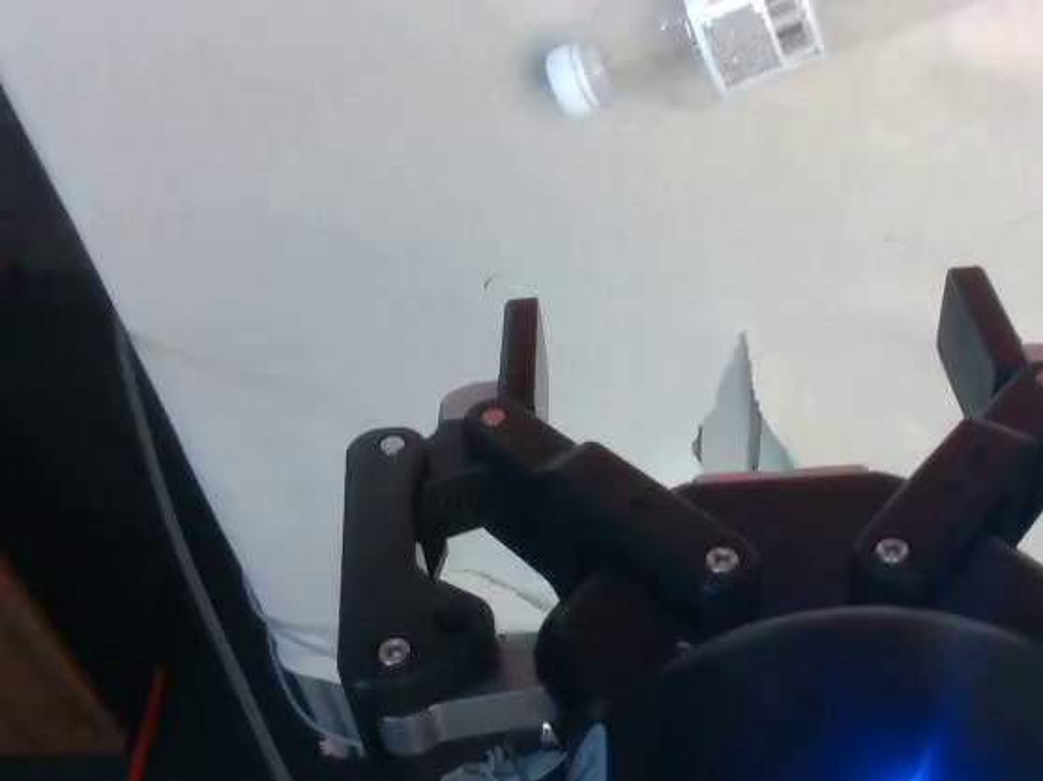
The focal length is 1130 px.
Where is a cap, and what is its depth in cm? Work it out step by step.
Pixel: (575, 70)
Edges: (550, 88), (605, 70)
Span in the image = √((605 − 550)² + (88 − 70)²) = 58 px
Real span ≈ 2.6 cm
Distance from the camera = focal length × real span ÷ span in the image = 1130 × 2.6 ÷ 58 = 50.7 cm
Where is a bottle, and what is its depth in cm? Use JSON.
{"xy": [667, 60], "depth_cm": 56.0}
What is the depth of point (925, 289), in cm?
66.5
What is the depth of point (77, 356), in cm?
134.8
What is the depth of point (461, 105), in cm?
57.6
